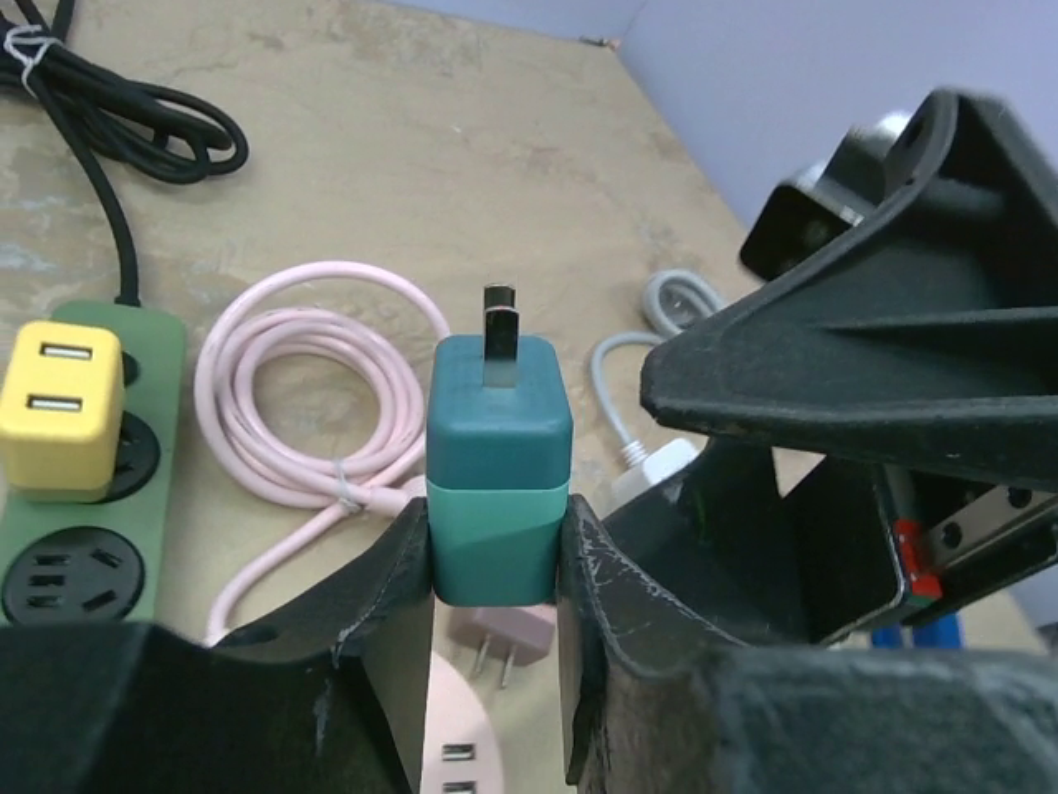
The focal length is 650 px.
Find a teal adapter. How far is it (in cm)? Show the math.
Location: (498, 417)
Edges: (427, 446), (571, 446)
Apparent size = 571 − 427 = 144 px
True size ≈ 2.5 cm
Distance from the camera = focal length × true size / apparent size = 650 × 2.5 / 144 = 11.3 cm
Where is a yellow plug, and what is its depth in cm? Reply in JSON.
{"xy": [63, 384], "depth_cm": 18.2}
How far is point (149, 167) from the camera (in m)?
0.302
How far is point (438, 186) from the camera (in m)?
0.434
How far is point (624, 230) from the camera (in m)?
0.521
